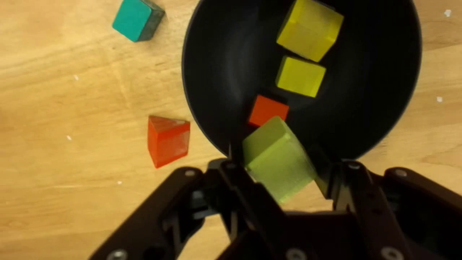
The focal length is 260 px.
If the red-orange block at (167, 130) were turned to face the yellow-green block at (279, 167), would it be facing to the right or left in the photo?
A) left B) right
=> B)
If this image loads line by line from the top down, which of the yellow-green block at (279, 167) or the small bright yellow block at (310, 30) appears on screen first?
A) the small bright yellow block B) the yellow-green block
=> A)
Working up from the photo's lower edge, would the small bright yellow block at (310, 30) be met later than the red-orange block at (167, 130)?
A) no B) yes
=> B)
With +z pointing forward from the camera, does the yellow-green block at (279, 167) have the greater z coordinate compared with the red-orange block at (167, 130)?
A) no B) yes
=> A)
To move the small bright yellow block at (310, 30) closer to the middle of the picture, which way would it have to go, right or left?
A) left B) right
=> A)
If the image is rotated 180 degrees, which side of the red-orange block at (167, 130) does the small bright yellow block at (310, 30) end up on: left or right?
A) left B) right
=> A)
